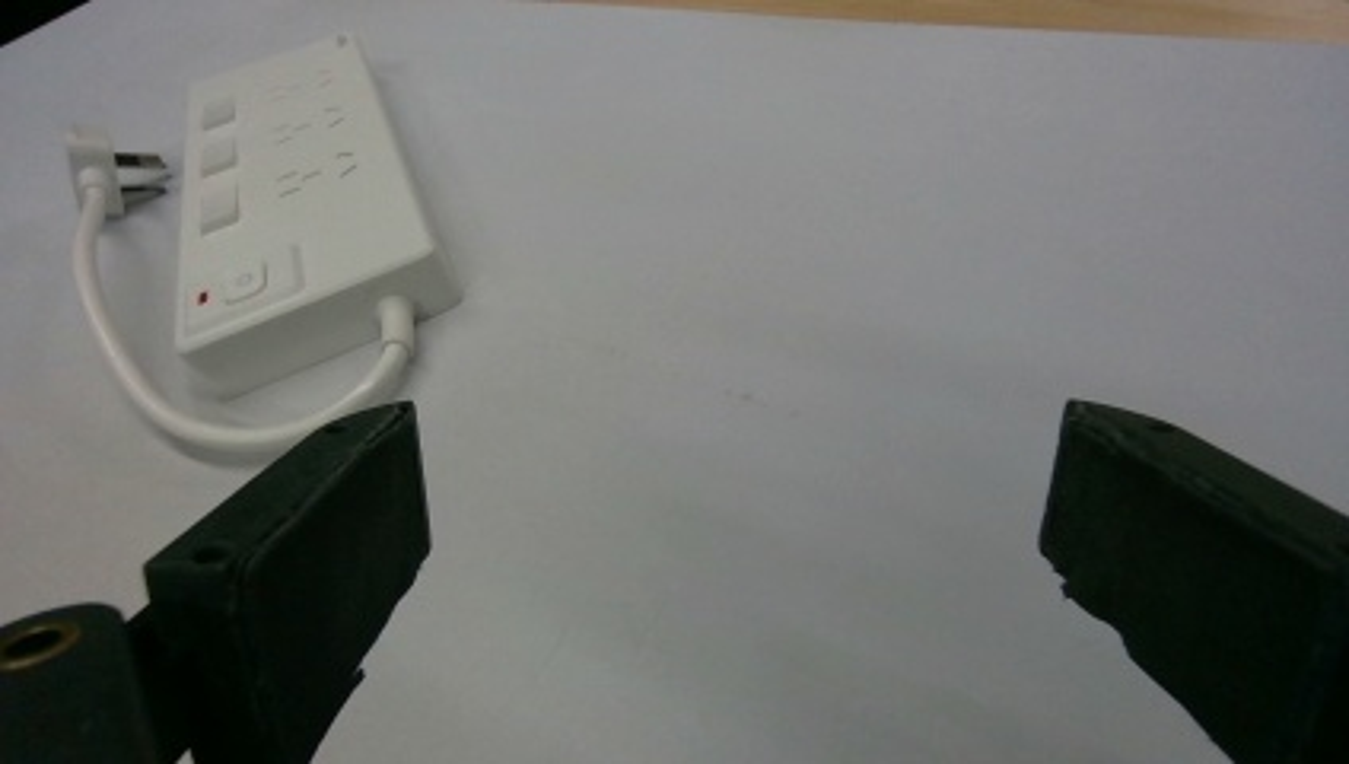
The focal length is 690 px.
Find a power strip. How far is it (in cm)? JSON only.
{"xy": [307, 240], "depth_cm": 23.9}
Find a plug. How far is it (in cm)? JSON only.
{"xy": [128, 173], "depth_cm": 33.1}
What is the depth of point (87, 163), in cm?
29.6
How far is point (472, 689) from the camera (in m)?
0.158
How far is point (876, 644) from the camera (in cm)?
15.1
